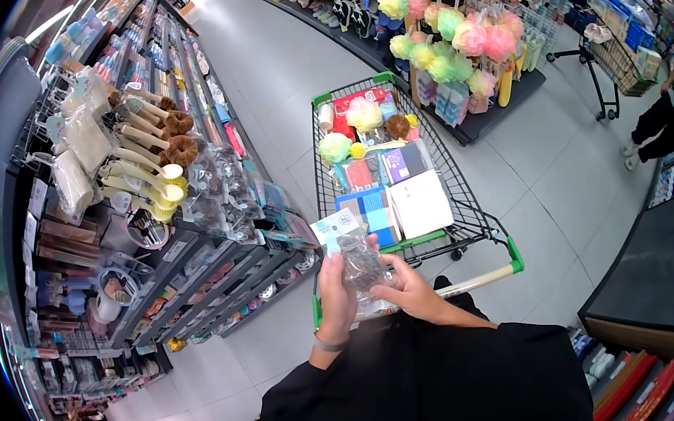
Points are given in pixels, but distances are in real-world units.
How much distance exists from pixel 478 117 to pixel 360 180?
1.151 m

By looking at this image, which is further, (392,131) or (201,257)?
(392,131)

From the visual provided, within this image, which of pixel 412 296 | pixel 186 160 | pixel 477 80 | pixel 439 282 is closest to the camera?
pixel 412 296

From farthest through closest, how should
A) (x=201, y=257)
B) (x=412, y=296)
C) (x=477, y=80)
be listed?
(x=477, y=80), (x=201, y=257), (x=412, y=296)

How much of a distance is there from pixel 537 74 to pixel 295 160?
234.9cm

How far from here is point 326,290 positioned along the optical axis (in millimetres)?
348

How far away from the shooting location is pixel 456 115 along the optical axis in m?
1.247

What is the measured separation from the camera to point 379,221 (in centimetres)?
81.1

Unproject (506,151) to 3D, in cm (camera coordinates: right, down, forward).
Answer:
(120.8, -42.2, 147.2)

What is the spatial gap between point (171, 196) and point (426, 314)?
563 mm

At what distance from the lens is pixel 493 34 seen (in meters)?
0.599

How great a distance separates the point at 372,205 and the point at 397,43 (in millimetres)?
828

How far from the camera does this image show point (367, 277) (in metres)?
0.344

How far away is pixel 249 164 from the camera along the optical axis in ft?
5.835

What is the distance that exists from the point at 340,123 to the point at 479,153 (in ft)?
3.680

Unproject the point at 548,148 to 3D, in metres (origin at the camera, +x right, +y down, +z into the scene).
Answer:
(1.618, -0.478, 1.384)

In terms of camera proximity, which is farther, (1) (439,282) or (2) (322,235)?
(1) (439,282)

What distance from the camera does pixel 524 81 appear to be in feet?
4.823

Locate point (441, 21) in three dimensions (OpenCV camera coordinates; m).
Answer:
(0.379, -0.714, 0.685)

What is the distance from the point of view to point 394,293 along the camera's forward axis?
34.1 cm

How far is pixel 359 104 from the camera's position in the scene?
0.876 m

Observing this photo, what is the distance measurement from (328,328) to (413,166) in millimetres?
643
